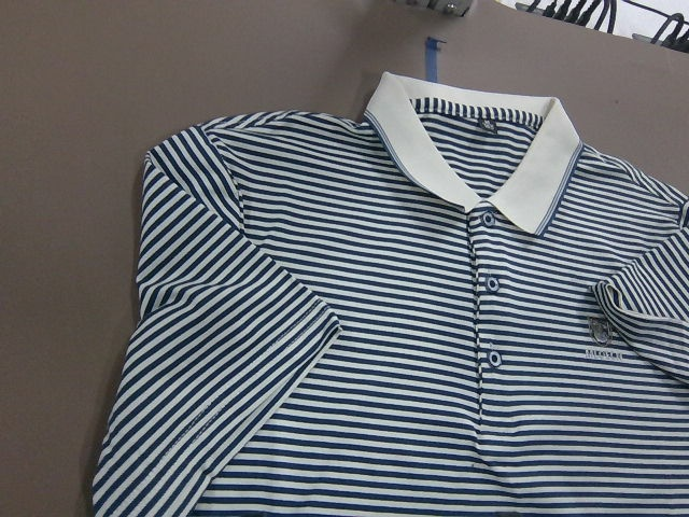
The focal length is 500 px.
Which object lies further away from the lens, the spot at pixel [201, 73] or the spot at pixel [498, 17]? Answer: The spot at pixel [498, 17], it's more distant.
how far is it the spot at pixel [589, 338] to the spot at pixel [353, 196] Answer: They're about 20.3 centimeters apart.
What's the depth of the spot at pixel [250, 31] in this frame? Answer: Roughly 39.0 centimeters from the viewpoint.
